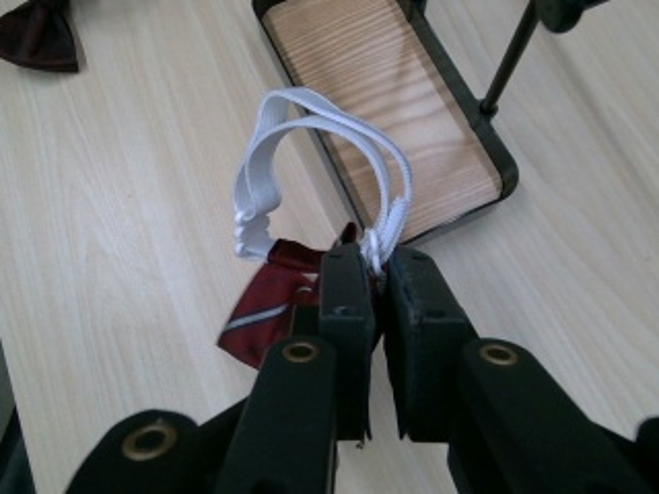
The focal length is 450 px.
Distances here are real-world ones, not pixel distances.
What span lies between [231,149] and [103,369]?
0.158 metres

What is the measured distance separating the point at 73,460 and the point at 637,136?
40.5 centimetres

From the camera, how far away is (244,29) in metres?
0.317

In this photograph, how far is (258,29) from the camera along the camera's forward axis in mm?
317

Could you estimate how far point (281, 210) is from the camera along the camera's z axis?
0.285m

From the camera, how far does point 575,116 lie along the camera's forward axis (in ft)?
0.984

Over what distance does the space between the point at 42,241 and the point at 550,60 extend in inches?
14.22

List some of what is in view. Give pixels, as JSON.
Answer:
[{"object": "bow", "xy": [268, 301]}]

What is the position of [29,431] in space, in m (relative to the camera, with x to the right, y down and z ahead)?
(-0.174, 0.107, 0.257)

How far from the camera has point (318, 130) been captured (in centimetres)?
26.8

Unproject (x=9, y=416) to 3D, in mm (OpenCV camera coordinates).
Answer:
(-242, 128, 333)

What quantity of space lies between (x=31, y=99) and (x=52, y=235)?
0.336 ft

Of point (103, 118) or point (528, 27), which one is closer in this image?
point (528, 27)

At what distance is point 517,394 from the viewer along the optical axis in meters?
0.062

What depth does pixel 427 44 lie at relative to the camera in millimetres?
294

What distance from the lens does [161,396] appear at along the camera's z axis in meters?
0.261

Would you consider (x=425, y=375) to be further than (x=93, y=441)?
No
